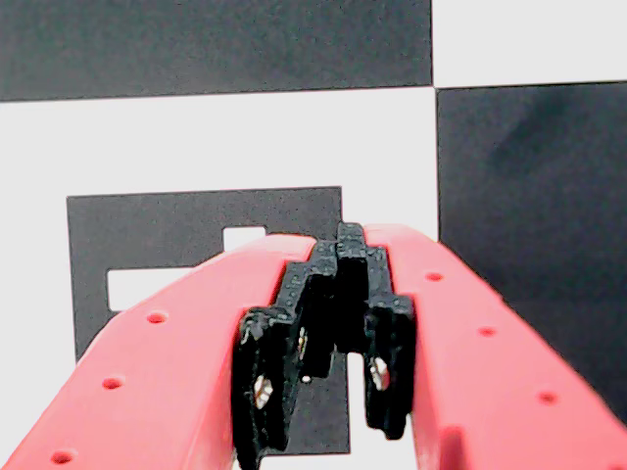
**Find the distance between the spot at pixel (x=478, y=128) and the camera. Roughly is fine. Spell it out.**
Seven centimetres

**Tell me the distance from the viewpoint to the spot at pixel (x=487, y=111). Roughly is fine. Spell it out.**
Seven centimetres

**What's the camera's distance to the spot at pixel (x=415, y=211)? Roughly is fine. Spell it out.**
Seven centimetres

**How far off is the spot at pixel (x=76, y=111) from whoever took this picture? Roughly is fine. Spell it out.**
Seven centimetres

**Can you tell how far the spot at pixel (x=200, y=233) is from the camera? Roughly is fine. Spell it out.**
Seven centimetres

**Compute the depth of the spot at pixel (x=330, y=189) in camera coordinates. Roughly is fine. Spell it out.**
Seven centimetres

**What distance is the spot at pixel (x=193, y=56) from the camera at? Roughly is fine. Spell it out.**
Seven centimetres

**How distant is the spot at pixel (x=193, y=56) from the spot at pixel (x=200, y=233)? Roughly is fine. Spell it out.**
Two centimetres

